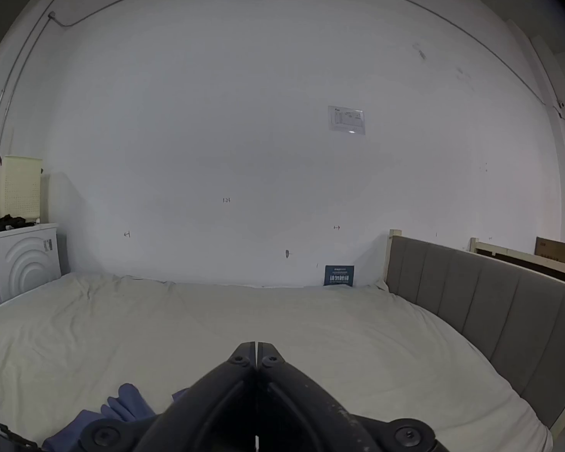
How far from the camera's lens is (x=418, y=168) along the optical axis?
1.235 metres

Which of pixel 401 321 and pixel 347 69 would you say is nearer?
pixel 401 321

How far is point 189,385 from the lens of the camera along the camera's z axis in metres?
0.372

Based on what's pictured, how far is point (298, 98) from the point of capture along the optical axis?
115.6 centimetres

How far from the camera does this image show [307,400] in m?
0.056

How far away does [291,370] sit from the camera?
0.244 feet

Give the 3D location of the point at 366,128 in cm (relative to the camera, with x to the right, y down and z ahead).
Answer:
(51.8, -59.9, 119.9)

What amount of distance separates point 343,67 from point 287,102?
48.6 centimetres

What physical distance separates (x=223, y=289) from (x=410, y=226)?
117.5 centimetres

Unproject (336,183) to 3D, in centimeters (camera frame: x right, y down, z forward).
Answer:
(30.7, -24.1, 120.0)

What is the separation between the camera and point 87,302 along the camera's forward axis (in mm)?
638

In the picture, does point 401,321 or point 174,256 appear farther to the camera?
point 174,256

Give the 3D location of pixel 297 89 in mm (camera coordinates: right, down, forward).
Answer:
(104, -811, 1152)

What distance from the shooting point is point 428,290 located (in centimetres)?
75.8

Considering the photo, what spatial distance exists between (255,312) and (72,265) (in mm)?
1465

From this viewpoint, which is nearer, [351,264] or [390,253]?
[390,253]

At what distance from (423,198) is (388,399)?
1.259 metres

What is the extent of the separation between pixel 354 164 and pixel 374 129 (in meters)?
0.283

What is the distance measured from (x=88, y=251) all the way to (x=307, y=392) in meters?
1.686

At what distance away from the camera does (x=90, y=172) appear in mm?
1066

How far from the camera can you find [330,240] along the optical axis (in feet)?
3.976
